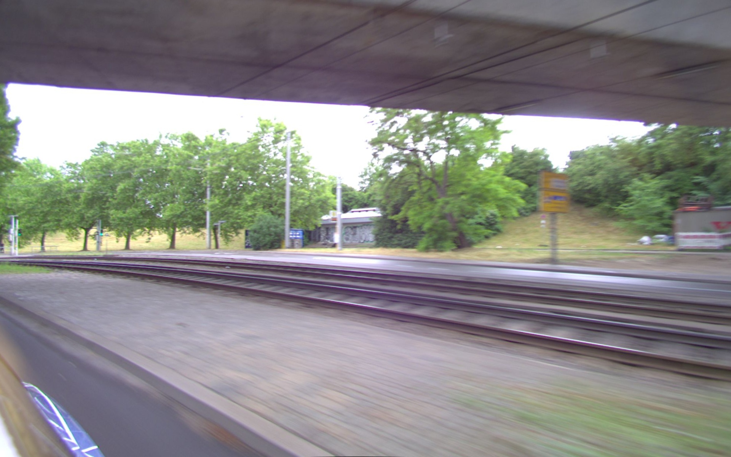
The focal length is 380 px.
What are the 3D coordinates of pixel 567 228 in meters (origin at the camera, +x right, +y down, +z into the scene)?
(21.72, 0.15, 39.71)

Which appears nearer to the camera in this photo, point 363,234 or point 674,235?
point 674,235

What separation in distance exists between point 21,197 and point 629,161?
86.3 m

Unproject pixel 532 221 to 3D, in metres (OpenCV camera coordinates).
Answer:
(19.72, -0.69, 43.25)

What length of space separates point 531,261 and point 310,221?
26544 millimetres

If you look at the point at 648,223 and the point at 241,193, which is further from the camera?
the point at 241,193

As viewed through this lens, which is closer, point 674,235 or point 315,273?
point 315,273

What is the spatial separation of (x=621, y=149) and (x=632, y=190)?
7284 mm

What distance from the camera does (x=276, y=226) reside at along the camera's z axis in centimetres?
3709

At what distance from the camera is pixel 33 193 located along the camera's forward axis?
190ft

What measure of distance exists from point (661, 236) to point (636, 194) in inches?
178

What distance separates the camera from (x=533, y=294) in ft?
31.9

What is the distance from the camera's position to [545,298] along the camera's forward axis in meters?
8.29

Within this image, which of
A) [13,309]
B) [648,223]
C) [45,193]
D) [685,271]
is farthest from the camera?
[45,193]

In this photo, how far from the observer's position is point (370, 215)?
165 ft

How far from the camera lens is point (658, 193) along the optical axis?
3448cm

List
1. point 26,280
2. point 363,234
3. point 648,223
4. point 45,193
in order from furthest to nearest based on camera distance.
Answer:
point 45,193, point 363,234, point 648,223, point 26,280

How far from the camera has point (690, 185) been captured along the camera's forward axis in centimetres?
3359

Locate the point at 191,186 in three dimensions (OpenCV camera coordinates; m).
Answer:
(-20.36, -4.74, 46.03)

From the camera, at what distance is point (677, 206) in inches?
1356

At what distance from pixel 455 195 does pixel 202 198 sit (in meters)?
30.1

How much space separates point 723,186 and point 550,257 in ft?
65.9

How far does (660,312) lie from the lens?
6.87 m
